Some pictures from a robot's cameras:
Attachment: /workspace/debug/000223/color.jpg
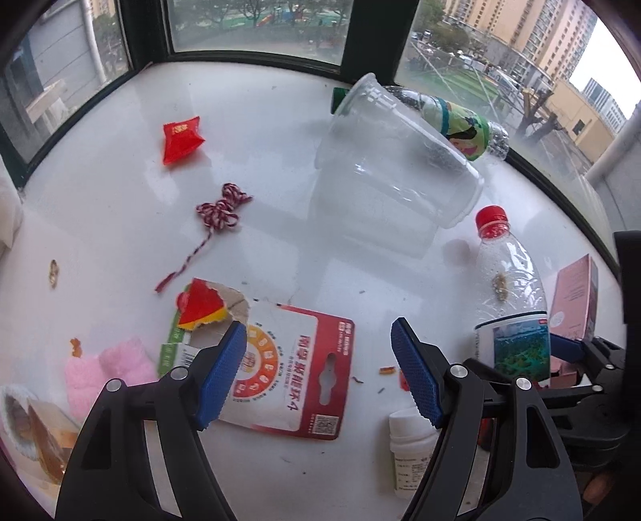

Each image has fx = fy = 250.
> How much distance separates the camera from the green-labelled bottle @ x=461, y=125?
about 20.1cm
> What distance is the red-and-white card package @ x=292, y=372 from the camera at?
about 13.2cm
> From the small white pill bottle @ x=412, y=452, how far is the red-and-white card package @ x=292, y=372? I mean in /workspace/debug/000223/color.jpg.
about 8.9cm
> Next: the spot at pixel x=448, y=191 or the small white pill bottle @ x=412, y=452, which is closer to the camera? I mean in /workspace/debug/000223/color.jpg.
the small white pill bottle @ x=412, y=452
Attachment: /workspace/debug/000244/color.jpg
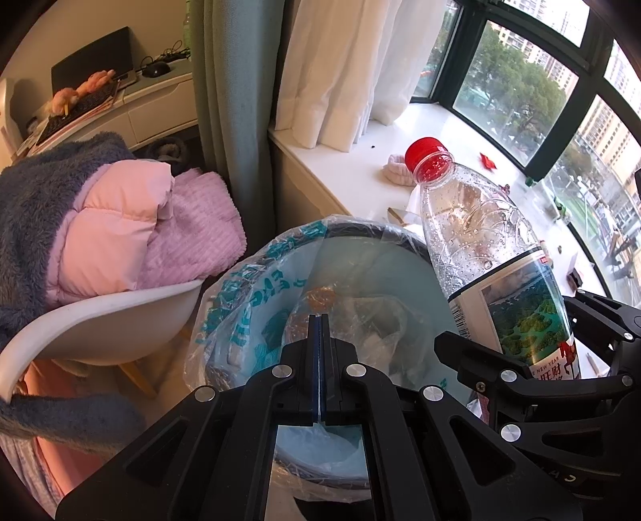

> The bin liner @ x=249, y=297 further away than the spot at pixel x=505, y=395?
yep
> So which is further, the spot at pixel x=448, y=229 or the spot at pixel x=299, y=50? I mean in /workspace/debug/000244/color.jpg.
the spot at pixel x=299, y=50
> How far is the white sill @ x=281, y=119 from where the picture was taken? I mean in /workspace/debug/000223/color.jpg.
about 24.3cm
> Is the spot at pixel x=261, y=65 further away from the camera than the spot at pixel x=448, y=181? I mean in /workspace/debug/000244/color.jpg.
yep
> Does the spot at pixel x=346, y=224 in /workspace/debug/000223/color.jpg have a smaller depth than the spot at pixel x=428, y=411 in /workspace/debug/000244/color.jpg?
nope
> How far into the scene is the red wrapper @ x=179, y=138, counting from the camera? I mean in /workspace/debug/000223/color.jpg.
about 19.7cm
